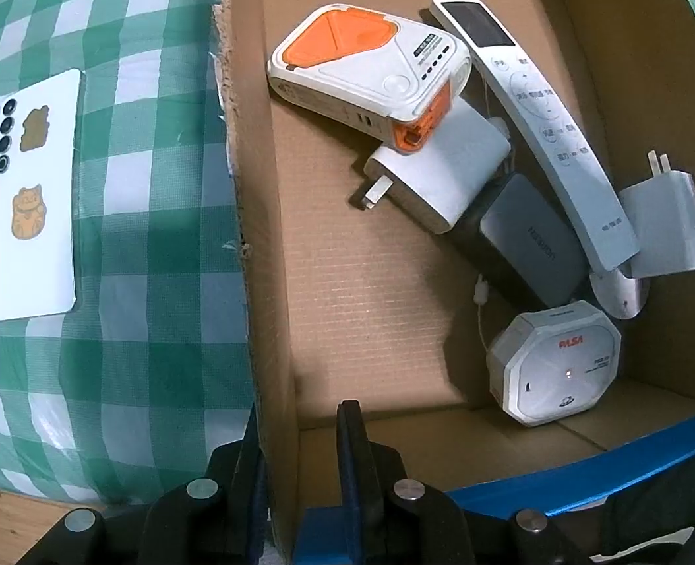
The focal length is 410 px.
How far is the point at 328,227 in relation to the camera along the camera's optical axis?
0.20 m

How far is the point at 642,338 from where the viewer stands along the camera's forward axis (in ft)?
0.67

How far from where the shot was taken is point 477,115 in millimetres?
181

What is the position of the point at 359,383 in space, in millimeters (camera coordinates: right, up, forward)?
(6, -51, 202)

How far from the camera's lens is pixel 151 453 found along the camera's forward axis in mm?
188

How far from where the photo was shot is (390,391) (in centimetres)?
20.4

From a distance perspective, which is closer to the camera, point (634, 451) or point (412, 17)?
point (634, 451)

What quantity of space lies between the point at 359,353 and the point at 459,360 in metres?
0.06

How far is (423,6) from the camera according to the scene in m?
0.21

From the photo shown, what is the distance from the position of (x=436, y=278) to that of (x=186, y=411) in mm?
147

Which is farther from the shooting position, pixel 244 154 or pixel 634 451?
pixel 634 451

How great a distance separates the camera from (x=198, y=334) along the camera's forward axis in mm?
194

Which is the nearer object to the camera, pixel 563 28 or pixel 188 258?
pixel 188 258

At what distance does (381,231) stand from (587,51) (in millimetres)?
208

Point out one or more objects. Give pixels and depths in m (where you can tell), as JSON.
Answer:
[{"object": "white remote", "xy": [538, 126], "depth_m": 0.181}, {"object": "grey power bank", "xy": [531, 241], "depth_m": 0.173}, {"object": "white charger", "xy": [446, 172], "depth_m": 0.178}, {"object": "open cardboard box", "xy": [261, 205]}, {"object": "white phone", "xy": [35, 199], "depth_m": 0.186}, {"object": "white plug", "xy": [666, 225]}]

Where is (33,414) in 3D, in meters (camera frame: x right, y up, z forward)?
(-0.189, -0.079, 0.182)

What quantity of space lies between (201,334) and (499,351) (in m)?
0.14

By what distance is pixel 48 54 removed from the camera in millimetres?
187
